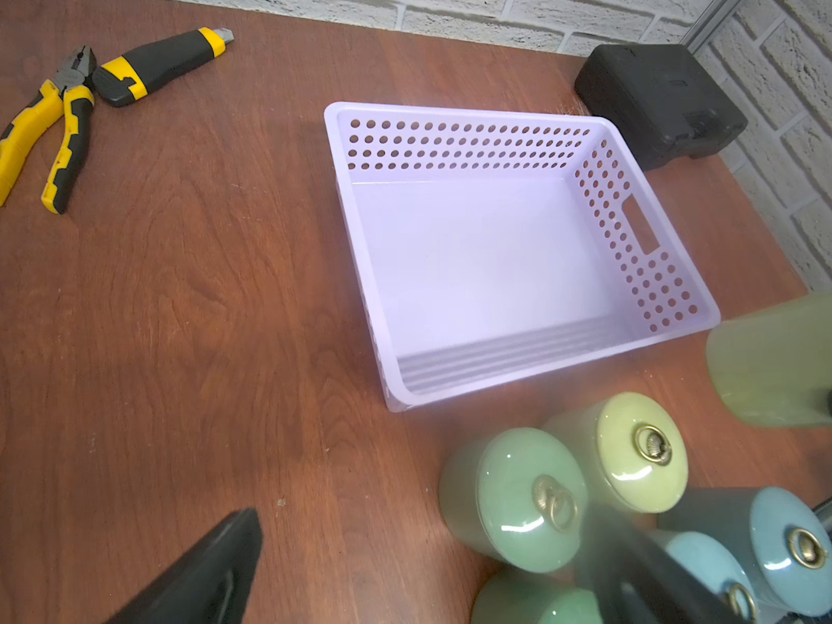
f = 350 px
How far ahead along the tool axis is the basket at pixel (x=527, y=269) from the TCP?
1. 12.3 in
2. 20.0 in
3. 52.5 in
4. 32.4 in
1. 12.3 in
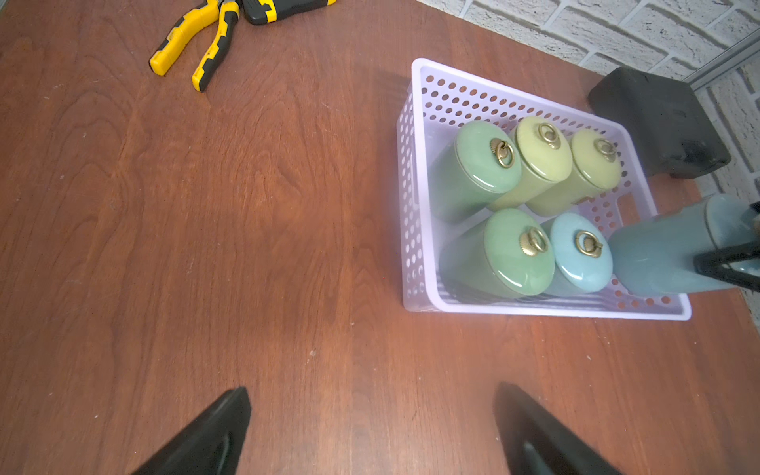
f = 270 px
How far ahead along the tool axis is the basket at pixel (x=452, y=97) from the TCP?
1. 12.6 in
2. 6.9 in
1. 12.6 in
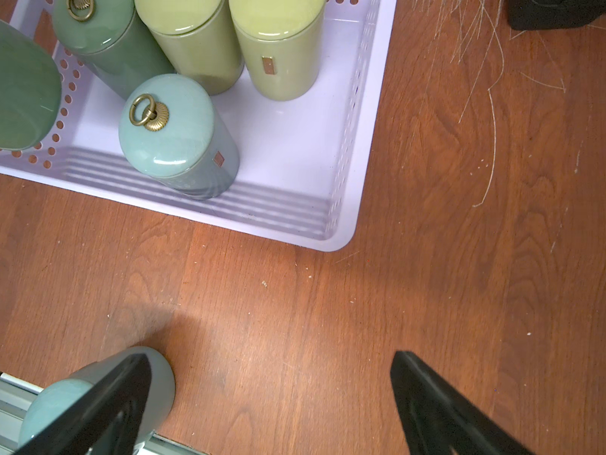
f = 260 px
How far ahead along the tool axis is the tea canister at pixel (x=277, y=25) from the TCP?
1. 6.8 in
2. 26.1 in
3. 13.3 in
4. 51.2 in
1. 6.8 in
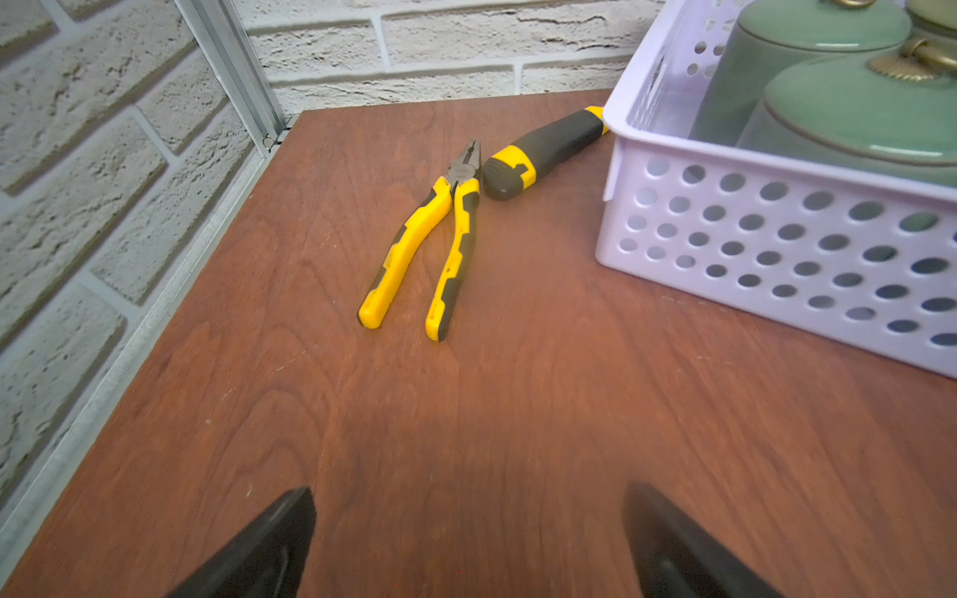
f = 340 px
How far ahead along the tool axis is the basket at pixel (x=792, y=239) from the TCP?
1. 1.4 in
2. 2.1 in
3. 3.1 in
3. 3.1 in
